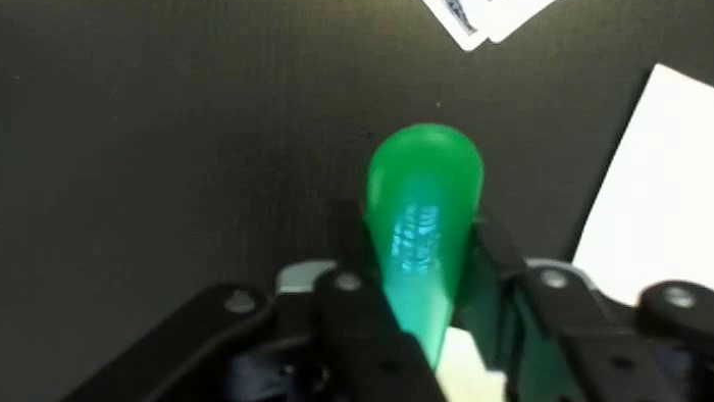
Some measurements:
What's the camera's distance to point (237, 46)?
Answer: 290 millimeters.
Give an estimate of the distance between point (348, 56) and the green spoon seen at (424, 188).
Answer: 161 millimeters.
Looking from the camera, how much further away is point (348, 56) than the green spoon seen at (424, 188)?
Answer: 151 millimeters.
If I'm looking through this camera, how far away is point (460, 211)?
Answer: 150 millimeters.
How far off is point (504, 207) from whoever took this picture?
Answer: 308 millimeters.
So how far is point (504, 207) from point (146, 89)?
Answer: 150 millimeters.
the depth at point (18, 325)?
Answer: 292 millimeters.
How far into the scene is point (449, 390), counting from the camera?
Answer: 297 millimeters.
